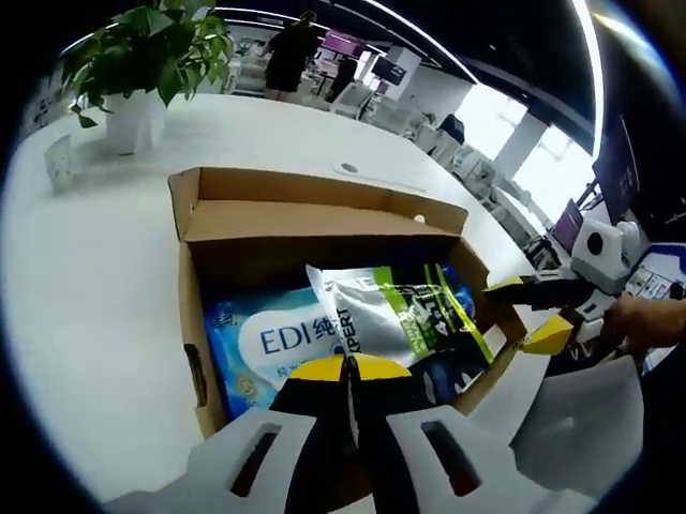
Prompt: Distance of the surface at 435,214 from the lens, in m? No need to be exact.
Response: 0.31 m

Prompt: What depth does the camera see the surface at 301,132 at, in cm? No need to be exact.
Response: 55 cm

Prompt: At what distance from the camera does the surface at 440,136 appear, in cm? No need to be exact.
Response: 349 cm

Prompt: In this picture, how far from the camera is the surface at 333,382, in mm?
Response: 81 mm

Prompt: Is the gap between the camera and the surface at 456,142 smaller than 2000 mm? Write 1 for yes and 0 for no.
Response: 0

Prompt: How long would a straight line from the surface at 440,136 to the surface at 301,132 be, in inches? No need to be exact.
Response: 152 in

